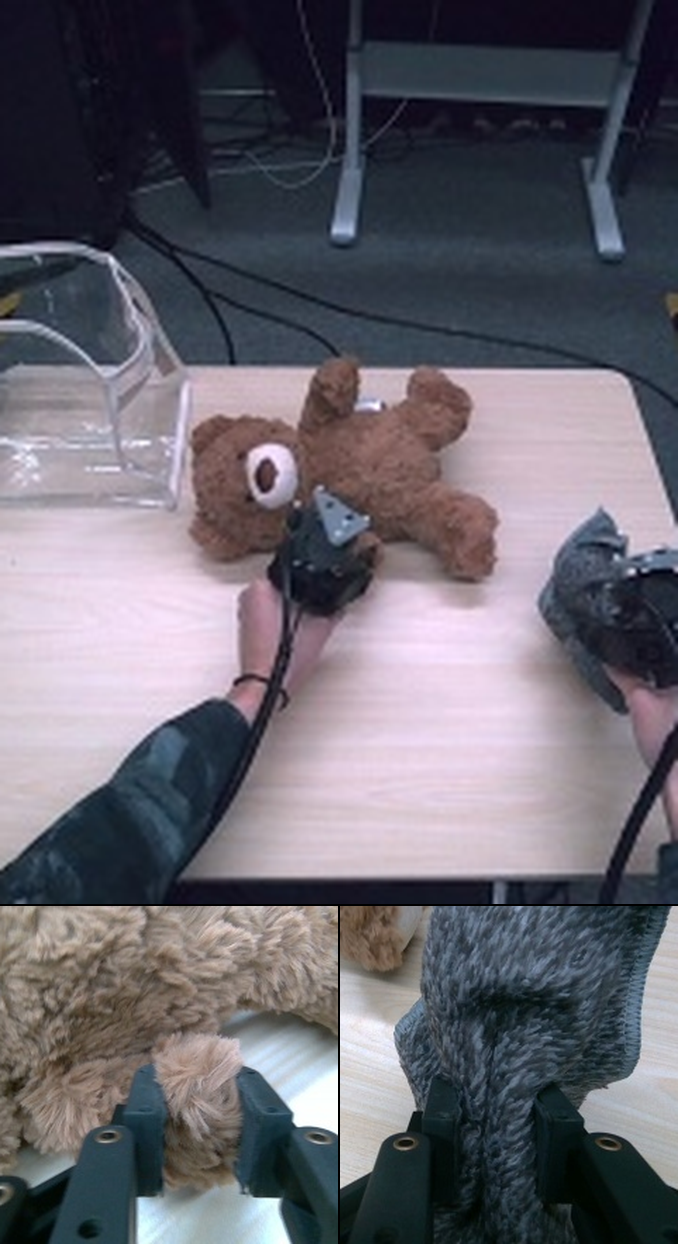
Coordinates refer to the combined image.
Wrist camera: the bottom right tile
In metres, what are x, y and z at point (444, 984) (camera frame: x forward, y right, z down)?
(0.080, -0.017, -0.024)

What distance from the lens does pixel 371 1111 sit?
16.6 cm

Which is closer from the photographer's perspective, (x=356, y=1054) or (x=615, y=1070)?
(x=615, y=1070)

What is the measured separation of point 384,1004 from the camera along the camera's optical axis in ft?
0.631

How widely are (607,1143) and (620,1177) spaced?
0.56 inches

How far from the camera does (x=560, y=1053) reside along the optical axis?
0.088 metres

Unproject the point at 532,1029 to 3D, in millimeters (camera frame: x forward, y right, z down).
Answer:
(84, 6, -12)

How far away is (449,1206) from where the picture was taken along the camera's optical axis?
87mm

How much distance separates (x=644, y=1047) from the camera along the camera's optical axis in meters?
0.196

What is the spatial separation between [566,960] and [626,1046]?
3.6 centimetres

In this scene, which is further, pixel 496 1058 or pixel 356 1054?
pixel 356 1054

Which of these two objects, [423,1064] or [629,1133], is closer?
[423,1064]

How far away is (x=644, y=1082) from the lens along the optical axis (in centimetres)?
18.7

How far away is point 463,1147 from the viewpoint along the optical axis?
0.086 m

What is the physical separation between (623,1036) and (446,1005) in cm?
5.4

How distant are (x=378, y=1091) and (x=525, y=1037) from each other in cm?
11.9

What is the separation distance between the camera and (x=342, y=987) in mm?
195
